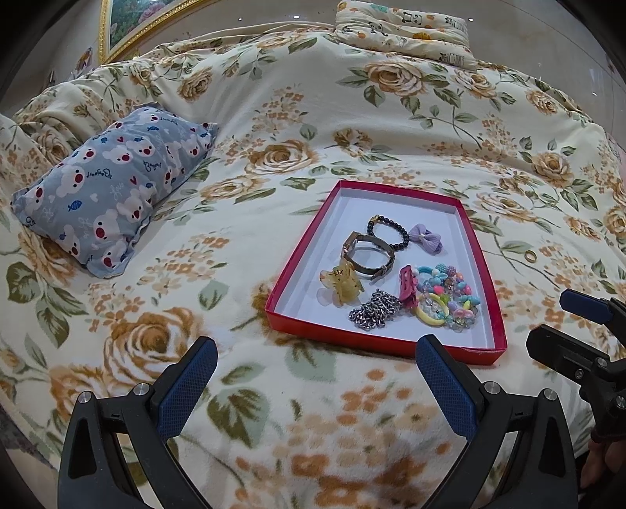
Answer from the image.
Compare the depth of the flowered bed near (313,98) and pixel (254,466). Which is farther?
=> flowered bed near (313,98)
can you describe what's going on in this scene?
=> a shallow box with a red rim and a pale inside holds bracelets, a watch-like band, a small purple bow and some colorful beaded pieces. it's resting on cream fabric printed with roses, with a blue patterned pillow off to the left. dark gripper jaws with blue pads poke in from the bottom of the view.
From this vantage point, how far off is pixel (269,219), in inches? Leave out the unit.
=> 15.3
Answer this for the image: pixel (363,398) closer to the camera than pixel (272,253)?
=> yes
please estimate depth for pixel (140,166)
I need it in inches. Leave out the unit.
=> 15.2
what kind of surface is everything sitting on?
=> a bed with a floral cover
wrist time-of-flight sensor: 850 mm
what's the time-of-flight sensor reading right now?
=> 850 mm
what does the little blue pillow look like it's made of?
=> it looks like it's made of soft printed fabric.
